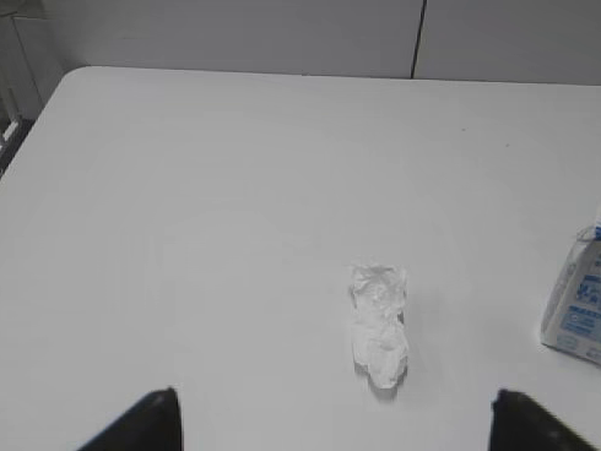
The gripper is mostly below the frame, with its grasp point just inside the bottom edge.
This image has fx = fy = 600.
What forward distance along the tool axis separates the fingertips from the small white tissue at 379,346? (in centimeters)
Roughly 27 cm.
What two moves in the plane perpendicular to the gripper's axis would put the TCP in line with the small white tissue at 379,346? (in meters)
Right 0.03 m / down 0.12 m.
